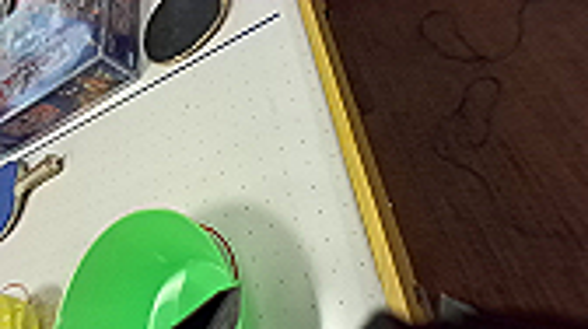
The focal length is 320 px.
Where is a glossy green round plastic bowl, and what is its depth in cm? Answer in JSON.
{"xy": [155, 267], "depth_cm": 31.6}
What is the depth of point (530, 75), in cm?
92.4
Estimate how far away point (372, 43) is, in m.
1.197
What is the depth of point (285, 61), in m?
0.357
